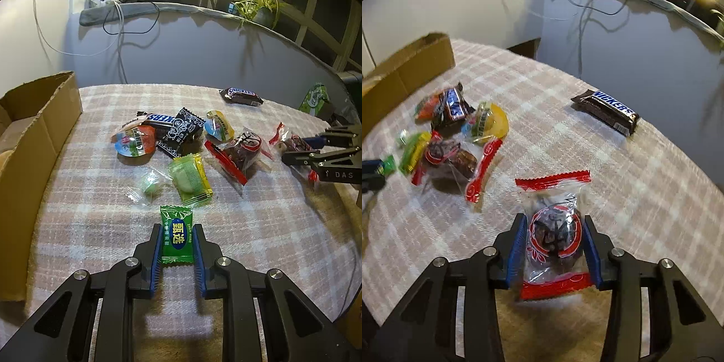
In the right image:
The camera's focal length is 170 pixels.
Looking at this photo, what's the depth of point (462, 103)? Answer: 16.2 cm
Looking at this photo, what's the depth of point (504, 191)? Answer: 14.0 cm
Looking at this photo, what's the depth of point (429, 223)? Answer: 12.5 cm
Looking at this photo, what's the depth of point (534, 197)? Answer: 12.0 cm
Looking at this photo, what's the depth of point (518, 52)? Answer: 64.2 cm
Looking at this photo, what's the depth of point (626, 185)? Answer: 14.6 cm
